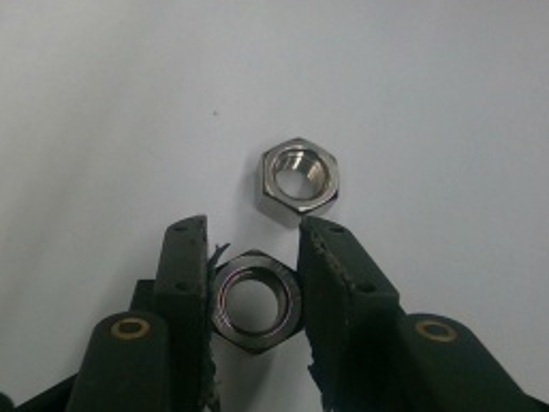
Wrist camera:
What's the distance from my viewpoint to the spot at pixel (144, 1) (centimeters)? Answer: Approximately 15 cm
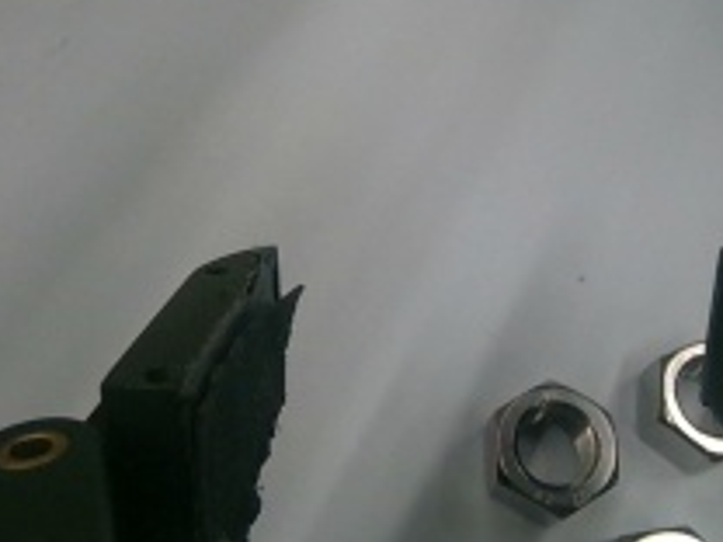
What's the distance from my viewpoint to the spot at pixel (5, 317) (centimeters)? Answer: Approximately 15 cm
